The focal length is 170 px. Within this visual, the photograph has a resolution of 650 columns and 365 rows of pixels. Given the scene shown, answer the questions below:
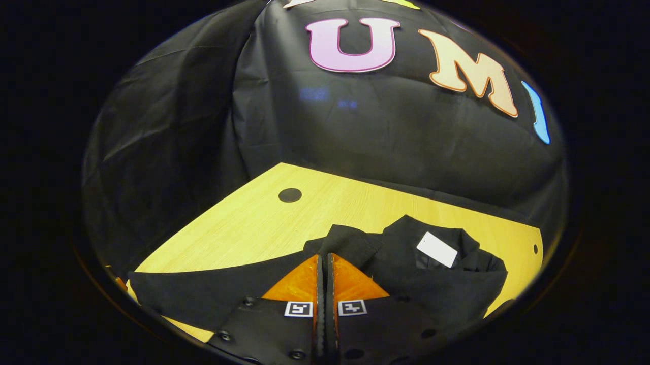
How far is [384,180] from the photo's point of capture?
0.513 meters

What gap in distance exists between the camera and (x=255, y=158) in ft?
2.388

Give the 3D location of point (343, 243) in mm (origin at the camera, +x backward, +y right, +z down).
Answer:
(-162, 19, 71)

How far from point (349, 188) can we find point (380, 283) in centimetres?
26.1

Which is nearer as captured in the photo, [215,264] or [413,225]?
[215,264]

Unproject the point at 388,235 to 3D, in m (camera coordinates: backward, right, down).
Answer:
(-0.253, 0.107, 0.097)

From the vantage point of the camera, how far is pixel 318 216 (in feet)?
0.981

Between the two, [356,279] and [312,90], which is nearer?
[356,279]

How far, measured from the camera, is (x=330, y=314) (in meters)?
0.057

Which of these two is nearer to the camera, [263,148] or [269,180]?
[269,180]

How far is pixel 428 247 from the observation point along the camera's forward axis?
0.736ft

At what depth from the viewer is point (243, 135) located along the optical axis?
2.261 feet

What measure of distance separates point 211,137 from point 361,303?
818 mm

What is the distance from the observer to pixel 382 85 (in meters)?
0.374

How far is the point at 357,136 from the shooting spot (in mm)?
484

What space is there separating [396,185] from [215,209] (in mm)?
501

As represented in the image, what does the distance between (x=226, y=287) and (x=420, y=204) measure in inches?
16.59

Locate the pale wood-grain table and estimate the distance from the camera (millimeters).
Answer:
(253, 223), 264 millimeters
